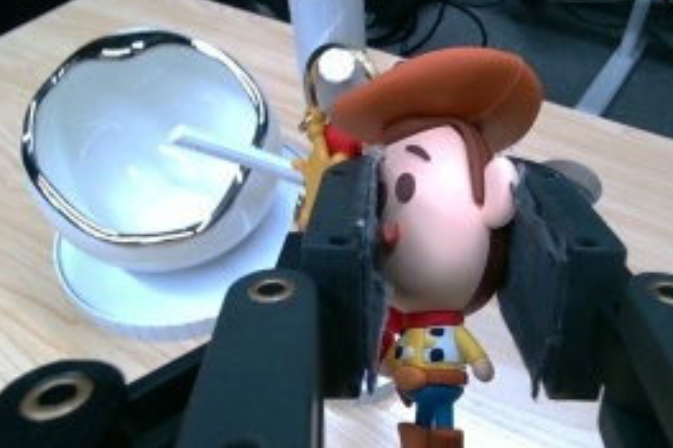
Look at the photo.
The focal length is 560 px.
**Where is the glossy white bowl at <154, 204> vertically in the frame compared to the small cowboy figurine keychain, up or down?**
down

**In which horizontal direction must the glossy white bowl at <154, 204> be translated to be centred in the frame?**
right

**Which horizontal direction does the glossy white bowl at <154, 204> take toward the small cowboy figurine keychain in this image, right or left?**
right

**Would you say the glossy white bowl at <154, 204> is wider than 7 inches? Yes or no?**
No.

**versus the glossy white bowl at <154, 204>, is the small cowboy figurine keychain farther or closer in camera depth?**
closer

